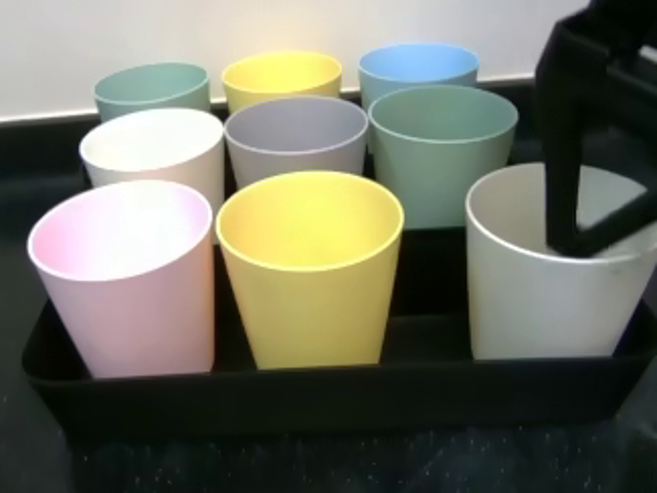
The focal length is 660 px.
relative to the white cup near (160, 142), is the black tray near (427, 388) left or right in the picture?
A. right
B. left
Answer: A
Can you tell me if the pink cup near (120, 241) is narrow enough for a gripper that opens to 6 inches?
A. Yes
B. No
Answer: A
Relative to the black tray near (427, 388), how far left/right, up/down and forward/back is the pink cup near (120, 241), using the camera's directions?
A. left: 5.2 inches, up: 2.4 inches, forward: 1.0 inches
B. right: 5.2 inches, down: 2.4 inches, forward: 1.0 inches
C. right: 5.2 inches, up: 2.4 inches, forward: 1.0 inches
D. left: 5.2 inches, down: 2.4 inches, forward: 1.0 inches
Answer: A
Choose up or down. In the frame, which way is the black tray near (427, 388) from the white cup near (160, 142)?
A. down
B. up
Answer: A
